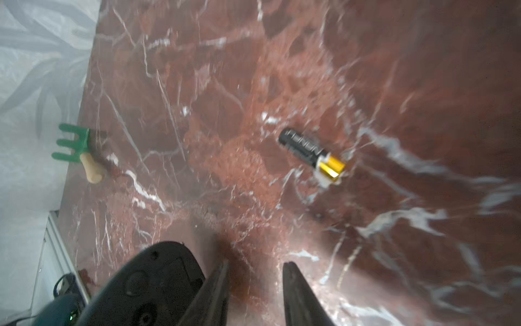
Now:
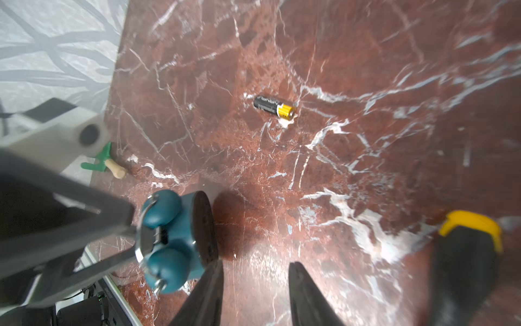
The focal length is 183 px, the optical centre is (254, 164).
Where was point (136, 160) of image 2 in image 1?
[116, 163]
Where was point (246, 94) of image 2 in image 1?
[265, 116]
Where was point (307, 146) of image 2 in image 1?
[359, 229]
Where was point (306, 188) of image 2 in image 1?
[349, 294]
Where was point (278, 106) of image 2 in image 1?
[321, 158]
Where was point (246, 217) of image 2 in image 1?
[251, 295]
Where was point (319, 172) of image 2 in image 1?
[376, 278]
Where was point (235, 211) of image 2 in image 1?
[236, 280]
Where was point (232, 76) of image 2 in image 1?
[247, 82]
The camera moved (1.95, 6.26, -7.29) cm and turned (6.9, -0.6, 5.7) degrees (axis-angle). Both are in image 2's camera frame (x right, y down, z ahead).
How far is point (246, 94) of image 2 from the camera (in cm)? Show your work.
In image 1: (265, 116)
Lens distortion: small, but non-square pixels can throw off triangulation
Depth ≈ 23.5 cm
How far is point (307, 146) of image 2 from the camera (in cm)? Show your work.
In image 1: (359, 229)
Lens distortion: small
With the camera's turn undone = (359, 229) rotated by (-6.9, 0.6, -5.7) degrees = (374, 244)
Disparity in y = 244 − 146 = 98 px
Pixels from centre = 244 − 164 = 80 px
Depth = (focal length × move down − pixels from centre × move ahead) ÷ disparity = (183 × 6.26 − 80 × (-7.29)) ÷ 98 = (1145.58 − (-583.2)) ÷ 98 = 1728.78 ÷ 98 = 17.6 cm
